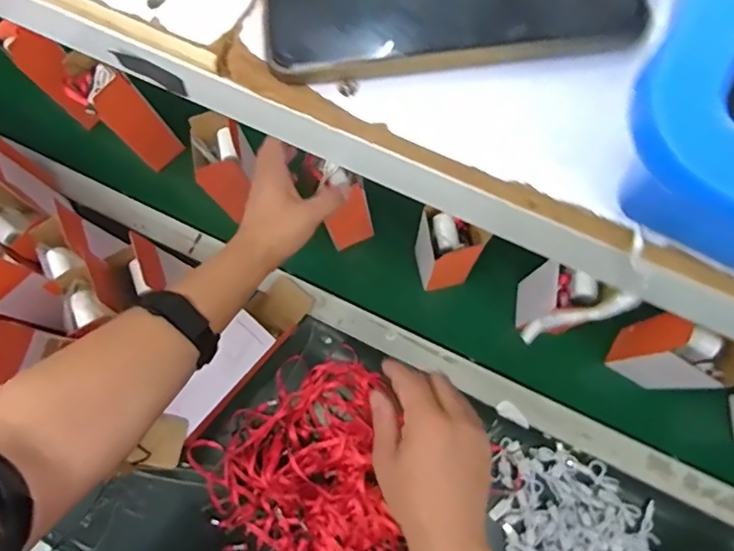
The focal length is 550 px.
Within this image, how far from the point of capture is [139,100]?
0.688m

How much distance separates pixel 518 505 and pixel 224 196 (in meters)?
0.526

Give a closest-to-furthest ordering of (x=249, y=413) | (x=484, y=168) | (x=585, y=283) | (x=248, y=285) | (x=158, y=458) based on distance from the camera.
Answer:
(x=484, y=168)
(x=248, y=285)
(x=585, y=283)
(x=158, y=458)
(x=249, y=413)

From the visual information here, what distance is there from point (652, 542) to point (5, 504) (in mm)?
711

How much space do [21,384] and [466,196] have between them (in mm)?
340

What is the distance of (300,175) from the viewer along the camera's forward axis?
0.645 meters

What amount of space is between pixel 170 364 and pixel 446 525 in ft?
0.809

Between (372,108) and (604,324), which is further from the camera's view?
(604,324)

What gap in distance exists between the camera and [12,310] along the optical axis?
62.2 cm

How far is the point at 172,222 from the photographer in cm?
84.1

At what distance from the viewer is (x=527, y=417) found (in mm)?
733

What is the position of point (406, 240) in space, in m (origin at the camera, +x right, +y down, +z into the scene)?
(0.060, -0.054, 0.835)

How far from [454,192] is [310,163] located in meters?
0.392

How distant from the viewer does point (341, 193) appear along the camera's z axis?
53.2cm

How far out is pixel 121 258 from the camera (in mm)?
602

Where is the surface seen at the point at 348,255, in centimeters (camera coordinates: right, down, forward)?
(-2.9, -3.2, 84.9)

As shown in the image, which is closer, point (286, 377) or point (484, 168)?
point (484, 168)

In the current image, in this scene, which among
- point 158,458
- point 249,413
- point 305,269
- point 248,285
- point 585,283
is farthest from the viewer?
point 305,269

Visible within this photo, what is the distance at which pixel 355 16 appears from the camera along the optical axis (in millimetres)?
236

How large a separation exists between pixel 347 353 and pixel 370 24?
0.555m

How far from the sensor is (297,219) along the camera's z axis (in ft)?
1.729

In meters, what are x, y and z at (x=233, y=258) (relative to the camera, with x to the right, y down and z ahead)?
(-0.125, -0.016, 0.514)
